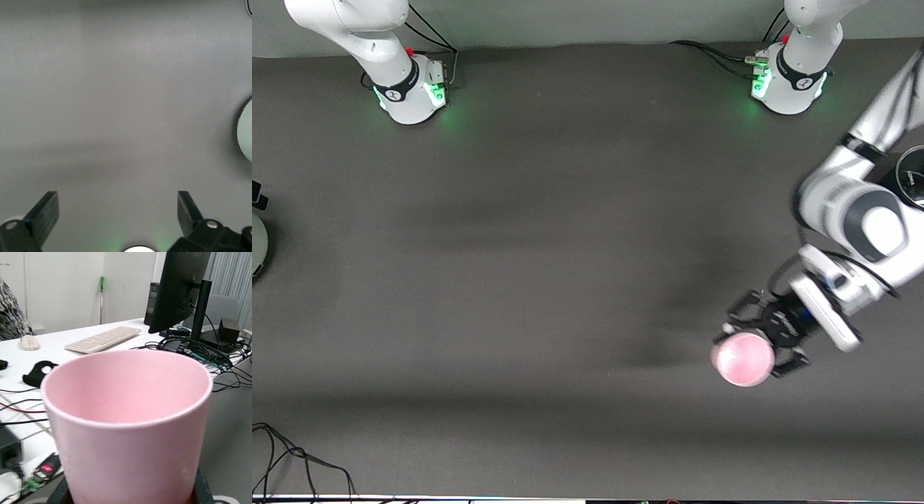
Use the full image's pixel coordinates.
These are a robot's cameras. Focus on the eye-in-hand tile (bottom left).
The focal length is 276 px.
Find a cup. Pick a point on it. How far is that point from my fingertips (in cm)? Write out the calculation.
Where the fingertips would meet: pixel (136, 493), depth ≈ 16.4 cm
Cup: pixel (129, 429), depth ≈ 8.3 cm
Ahead = object depth - fingertip depth = 8.3 - 16.4 = -8.1 cm
Right of the fingertips ≈ 0.3 cm
Down from the fingertips ≈ -5.0 cm
Total distance = √(ahead² + right² + down²) = √((-8.1)² + 0.3² + (-5.0)²) = 9.5 cm
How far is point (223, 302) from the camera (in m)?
2.314
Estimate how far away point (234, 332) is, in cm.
131.5
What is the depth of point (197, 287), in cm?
106.6
